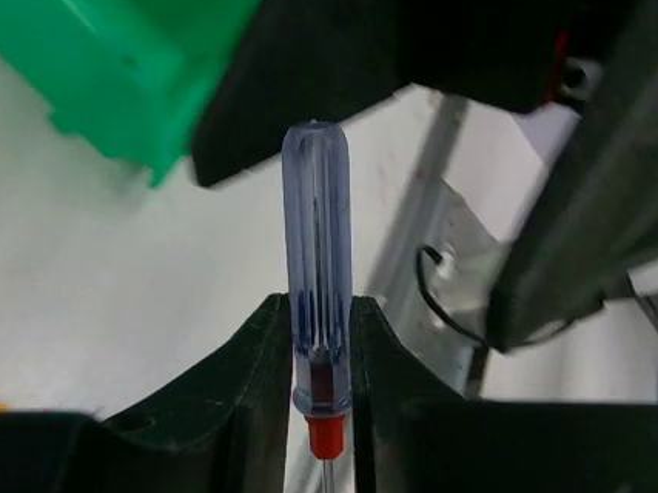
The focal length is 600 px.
Who's farther from the camera here, pixel (x=604, y=159) or pixel (x=406, y=196)?
A. pixel (x=604, y=159)
B. pixel (x=406, y=196)

B.

i need the depth for pixel (x=71, y=258)
A. 663 mm
B. 303 mm

B.

Say the depth of pixel (x=242, y=247).
A. 222 mm
B. 671 mm
C. 1166 mm
D. 386 mm

D.

Which one is closer to the lens, pixel (x=208, y=393) or pixel (x=389, y=46), in this image?
A. pixel (x=389, y=46)
B. pixel (x=208, y=393)

B.

What's the depth to pixel (x=496, y=231)?
A. 620 mm
B. 304 mm

A.

What is the distance between pixel (x=406, y=196) and pixel (x=242, y=247), measured point to point?
A. 48 mm
B. 98 mm
C. 201 mm
D. 413 mm

C.

How much distance lies between pixel (x=389, y=46) and pixel (x=208, y=393), point to point?
A. 155 mm
B. 102 mm

B.

Estimate how far pixel (x=71, y=258) lies from pixel (x=496, y=231) in the physical scene.
A. 2082 mm
B. 956 mm
C. 439 mm

C.

